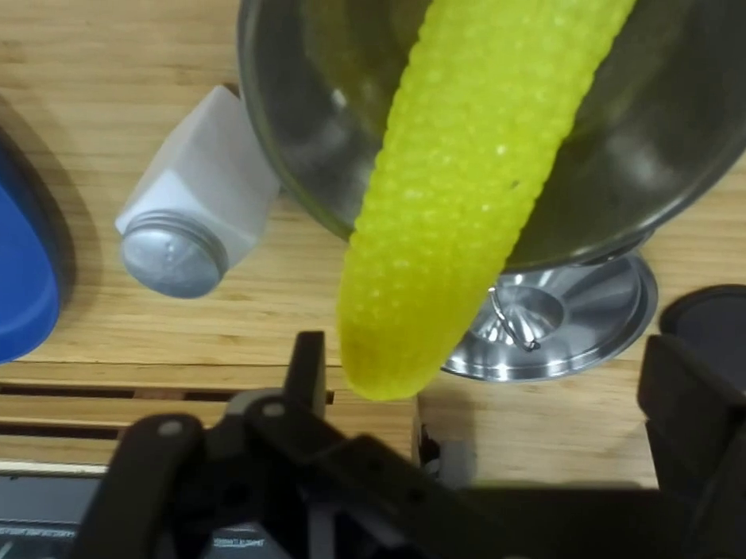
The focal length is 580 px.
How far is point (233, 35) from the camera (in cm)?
19.0
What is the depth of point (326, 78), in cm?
16.4
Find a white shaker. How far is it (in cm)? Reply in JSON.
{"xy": [190, 221], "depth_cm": 17.1}
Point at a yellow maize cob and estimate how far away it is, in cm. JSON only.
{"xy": [511, 48], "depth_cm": 12.4}
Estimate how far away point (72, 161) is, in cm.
24.0
